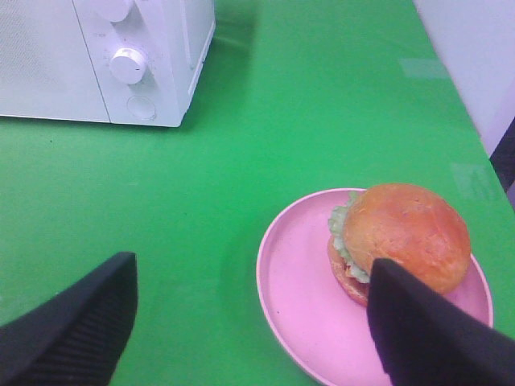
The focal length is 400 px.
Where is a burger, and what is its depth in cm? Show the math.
Position in the image: (403, 223)
Edges: (327, 251), (467, 231)
Apparent size = sqrt((467 - 327)^2 + (251 - 231)^2) = 141 px
Physical size: about 12.0 cm
Distance = focal length * physical size / apparent size = 400 * 12.0 / 141 = 34.0 cm
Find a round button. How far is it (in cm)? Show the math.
Position in the image: (127, 64)
Edges: (120, 80), (135, 50)
Apparent size = sqrt((135 - 120)^2 + (80 - 50)^2) = 34 px
Physical size: about 3.7 cm
Distance = focal length * physical size / apparent size = 400 * 3.7 / 34 = 43.5 cm
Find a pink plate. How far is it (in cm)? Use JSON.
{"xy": [315, 321], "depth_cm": 36.3}
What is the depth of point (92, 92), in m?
0.485
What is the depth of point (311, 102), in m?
0.583
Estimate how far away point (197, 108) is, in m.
0.568
